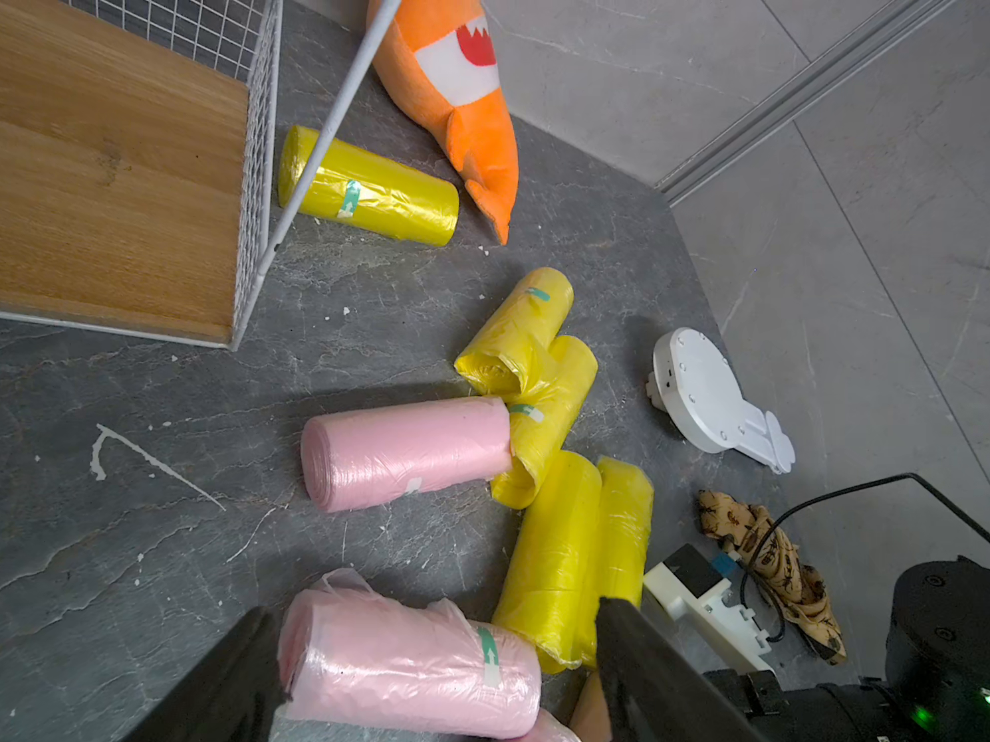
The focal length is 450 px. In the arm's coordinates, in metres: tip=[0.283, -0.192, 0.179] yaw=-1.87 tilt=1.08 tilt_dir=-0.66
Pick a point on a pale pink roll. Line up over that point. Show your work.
Pale pink roll: at (376, 455)
Spot straight below the gripper: (254, 639)
Error right in the picture ≈ 0.038 m
Error up in the picture ≈ 0.082 m
Picture right, in the arm's axes = (cos(yaw), sin(yaw)) = (cos(-1.87), sin(-1.87)) = (-0.295, -0.956)
Picture up, in the arm's axes = (-sin(yaw), cos(yaw)) = (0.956, -0.295)
Move = error right · picture right + error up · picture up = 0.038 · (-0.295, -0.956) + 0.082 · (0.956, -0.295) = (0.067, -0.061) m
Target = tip + move = (0.283, -0.192) + (0.067, -0.061) = (0.350, -0.253) m
Distance to move = √(0.067² + (-0.061)²) = 0.091 m
Lined up before moving (within 0.02 m)? 0.091 ≥ 0.02, so no
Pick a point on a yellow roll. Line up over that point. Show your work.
Yellow roll: at (540, 599)
Spot straight below the gripper: (254, 639)
Error right in the picture ≈ 0.153 m
Error up in the picture ≈ 0.020 m
Picture right, in the arm's axes = (cos(yaw), sin(yaw)) = (cos(-1.87), sin(-1.87)) = (-0.295, -0.956)
Picture up, in the arm's axes = (-sin(yaw), cos(yaw)) = (0.956, -0.295)
Move = error right · picture right + error up · picture up = 0.153 · (-0.295, -0.956) + 0.020 · (0.956, -0.295) = (-0.026, -0.152) m
Target = tip + move = (0.283, -0.192) + (-0.026, -0.152) = (0.257, -0.344) m
Distance to move = √((-0.026)² + (-0.152)²) = 0.154 m
Lined up before moving (within 0.02 m)? 0.154 ≥ 0.02, so no
